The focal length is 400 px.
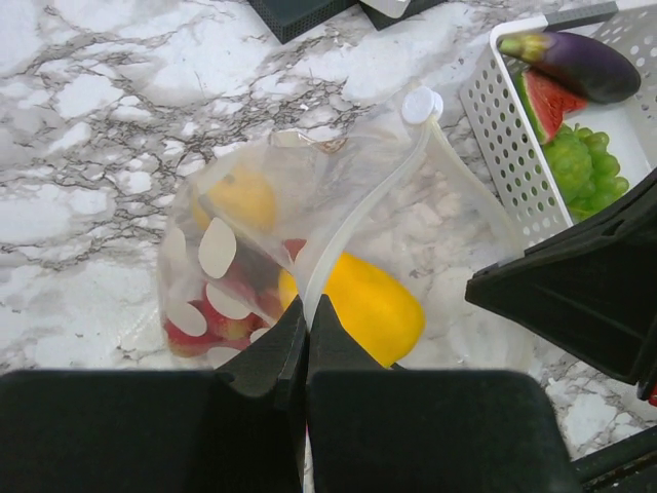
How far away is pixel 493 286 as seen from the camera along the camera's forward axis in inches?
7.95

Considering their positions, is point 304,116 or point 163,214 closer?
point 163,214

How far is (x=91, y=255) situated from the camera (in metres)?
0.344

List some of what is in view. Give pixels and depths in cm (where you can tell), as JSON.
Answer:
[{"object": "zip-top bag", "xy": [196, 277]}, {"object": "eggplant", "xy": [579, 63], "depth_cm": 36.6}, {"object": "zipper", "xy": [359, 204]}, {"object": "watermelon slice", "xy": [544, 103], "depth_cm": 36.6}, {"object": "white basket", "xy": [493, 113], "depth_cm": 37.6}, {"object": "green grapes", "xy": [579, 169], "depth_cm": 34.6}]

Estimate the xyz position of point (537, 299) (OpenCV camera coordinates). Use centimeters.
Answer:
(9.7, 2.3, 18.8)

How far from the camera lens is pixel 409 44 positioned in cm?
43.2

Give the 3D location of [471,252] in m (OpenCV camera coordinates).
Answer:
(0.138, 0.001, 0.396)

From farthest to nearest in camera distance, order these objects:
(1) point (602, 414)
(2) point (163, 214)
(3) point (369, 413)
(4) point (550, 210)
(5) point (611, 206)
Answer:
(1) point (602, 414) > (2) point (163, 214) > (4) point (550, 210) > (5) point (611, 206) > (3) point (369, 413)

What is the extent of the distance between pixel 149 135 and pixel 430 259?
290 millimetres

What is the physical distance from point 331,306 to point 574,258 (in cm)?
11.0

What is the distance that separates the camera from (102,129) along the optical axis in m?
0.366

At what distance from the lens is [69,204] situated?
34.9cm

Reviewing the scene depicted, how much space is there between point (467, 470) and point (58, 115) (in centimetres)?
44.5

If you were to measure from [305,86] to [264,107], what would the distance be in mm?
48

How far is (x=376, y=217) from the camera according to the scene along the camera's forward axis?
38.8 cm

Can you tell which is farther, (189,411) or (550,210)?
(550,210)

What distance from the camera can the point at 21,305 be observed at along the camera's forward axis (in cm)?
32.8

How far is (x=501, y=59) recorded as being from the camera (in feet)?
1.133
